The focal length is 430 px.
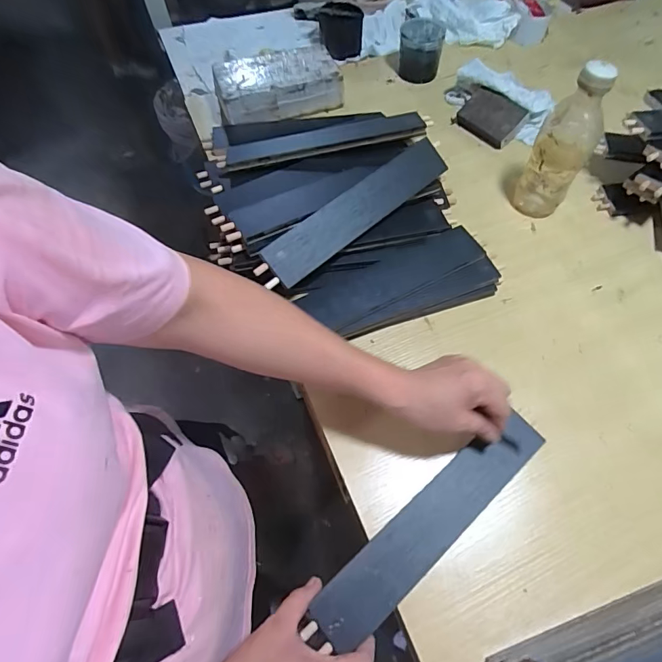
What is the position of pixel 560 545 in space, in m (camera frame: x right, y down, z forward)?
(0.233, 0.217, 0.428)

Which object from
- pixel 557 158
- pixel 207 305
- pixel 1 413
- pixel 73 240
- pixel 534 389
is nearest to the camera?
pixel 1 413

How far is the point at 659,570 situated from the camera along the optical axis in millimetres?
406

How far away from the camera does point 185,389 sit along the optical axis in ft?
4.529

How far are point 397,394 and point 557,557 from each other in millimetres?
235

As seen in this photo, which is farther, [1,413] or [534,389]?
[534,389]

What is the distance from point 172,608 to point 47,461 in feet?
0.568

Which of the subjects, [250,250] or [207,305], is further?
[250,250]

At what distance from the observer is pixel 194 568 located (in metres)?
0.361

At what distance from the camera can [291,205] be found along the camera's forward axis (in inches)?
21.58

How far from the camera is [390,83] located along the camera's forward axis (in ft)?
2.631

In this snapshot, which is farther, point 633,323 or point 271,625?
point 633,323

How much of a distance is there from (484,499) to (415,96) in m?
0.697

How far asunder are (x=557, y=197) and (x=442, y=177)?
0.579 feet

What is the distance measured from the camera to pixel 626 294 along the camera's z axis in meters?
0.566

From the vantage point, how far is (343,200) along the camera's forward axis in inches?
21.55

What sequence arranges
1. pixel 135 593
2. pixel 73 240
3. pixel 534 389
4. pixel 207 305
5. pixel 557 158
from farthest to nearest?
pixel 557 158
pixel 534 389
pixel 207 305
pixel 135 593
pixel 73 240

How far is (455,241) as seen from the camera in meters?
0.562

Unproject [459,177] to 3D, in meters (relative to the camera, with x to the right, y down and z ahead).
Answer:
(0.210, -0.250, 0.679)

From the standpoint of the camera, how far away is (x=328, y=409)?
19.43 inches

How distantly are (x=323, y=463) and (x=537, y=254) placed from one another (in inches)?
36.45

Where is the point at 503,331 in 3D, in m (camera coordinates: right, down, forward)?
(0.224, 0.000, 0.540)

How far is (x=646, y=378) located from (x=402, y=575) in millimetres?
375
